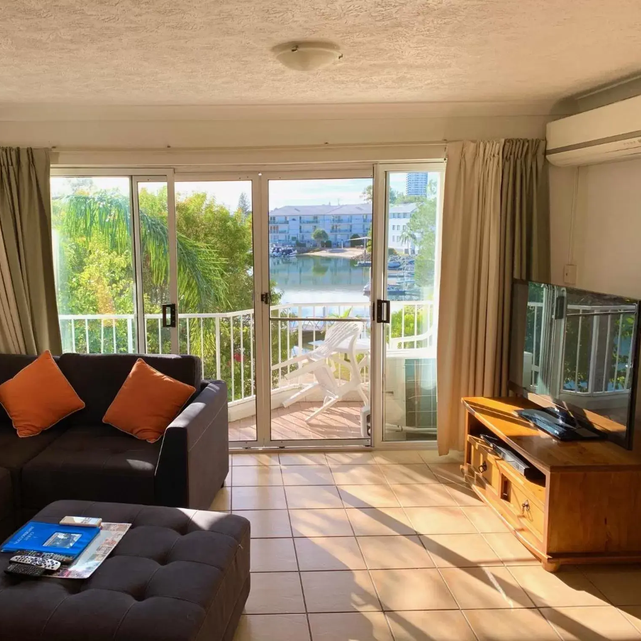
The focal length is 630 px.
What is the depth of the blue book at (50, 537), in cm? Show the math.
Edges: (0, 549), (99, 528)
Actual span across the view ≈ 37.4 cm
Span in pixels = √((99 − 0)² + (549 − 528)²) = 101 px
Depth = focal length × actual span ÷ span in pixels = 630 × 37.4 ÷ 101 = 233.3 cm
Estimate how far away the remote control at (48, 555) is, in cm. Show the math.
Edges: (17, 551), (72, 562)
Actual span across the view ≈ 19.7 cm
Span in pixels = √((72 − 17)² + (562 − 551)²) = 56 px
Depth = focal length × actual span ÷ span in pixels = 630 × 19.7 ÷ 56 = 221.6 cm
